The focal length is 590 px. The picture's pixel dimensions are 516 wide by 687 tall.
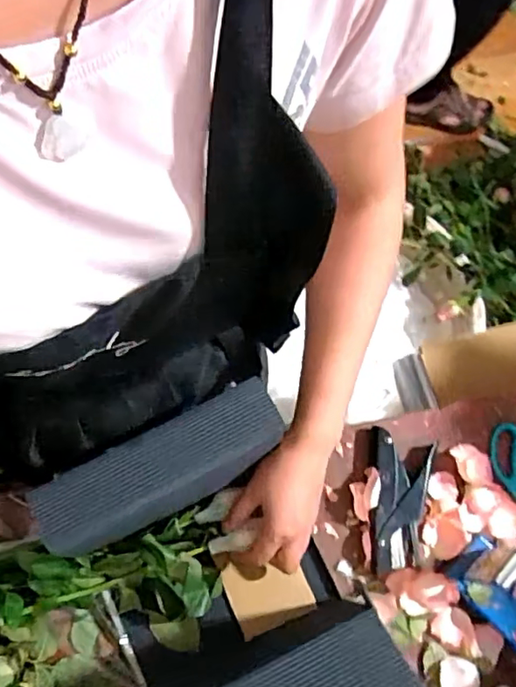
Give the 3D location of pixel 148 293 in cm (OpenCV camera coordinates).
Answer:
(-5.7, -2.5, 30.8)

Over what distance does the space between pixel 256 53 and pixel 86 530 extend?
366mm

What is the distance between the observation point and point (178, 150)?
271 mm

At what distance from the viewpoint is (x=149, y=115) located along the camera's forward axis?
257mm

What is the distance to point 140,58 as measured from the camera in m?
0.238

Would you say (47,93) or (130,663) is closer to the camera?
(47,93)

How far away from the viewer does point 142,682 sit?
559 mm

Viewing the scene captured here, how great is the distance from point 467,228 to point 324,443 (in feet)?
3.607

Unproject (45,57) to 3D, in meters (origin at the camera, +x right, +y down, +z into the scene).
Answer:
(-0.076, -0.101, 0.216)

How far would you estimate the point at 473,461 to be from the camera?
66.6cm

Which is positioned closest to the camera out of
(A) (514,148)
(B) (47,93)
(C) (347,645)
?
(B) (47,93)

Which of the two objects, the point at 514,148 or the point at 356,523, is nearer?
the point at 356,523

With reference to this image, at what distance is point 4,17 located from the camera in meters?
0.201

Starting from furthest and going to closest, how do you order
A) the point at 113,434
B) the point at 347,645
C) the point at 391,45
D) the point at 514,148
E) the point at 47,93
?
the point at 514,148, the point at 113,434, the point at 347,645, the point at 391,45, the point at 47,93

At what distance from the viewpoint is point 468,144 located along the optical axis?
6.148 ft

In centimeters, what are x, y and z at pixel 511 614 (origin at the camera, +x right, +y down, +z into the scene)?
(26.0, 28.0, 59.4)

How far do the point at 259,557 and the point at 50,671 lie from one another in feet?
0.819

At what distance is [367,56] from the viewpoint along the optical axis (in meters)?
0.345

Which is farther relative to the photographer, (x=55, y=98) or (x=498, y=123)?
(x=498, y=123)

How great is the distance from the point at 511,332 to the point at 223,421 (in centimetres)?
57.6

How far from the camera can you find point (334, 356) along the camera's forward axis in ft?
1.705

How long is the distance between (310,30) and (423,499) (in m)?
0.513

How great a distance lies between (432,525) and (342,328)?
27.8 centimetres
